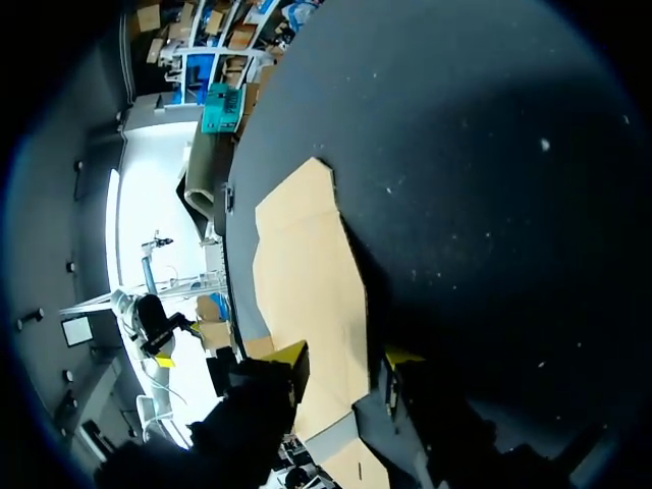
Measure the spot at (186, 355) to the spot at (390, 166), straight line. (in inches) Just about 131.0 in.
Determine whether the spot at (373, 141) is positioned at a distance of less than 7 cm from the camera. no
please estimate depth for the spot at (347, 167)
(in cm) Roughly 11.3 cm from the viewpoint.
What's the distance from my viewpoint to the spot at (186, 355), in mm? Somewhere near 2213 mm.
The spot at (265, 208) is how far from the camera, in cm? 24.1 cm, roughly.
